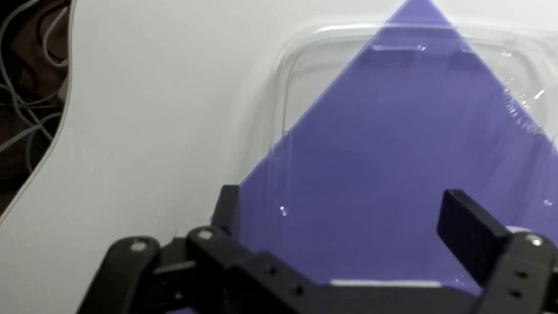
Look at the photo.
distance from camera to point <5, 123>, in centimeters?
roughly 84.7 centimeters
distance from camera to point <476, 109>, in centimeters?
roughly 21.3 centimeters
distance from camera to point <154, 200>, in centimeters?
roughly 19.9 centimeters
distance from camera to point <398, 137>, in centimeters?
roughly 21.1 centimeters
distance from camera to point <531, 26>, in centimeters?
roughly 19.9 centimeters
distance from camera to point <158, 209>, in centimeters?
roughly 20.1 centimeters
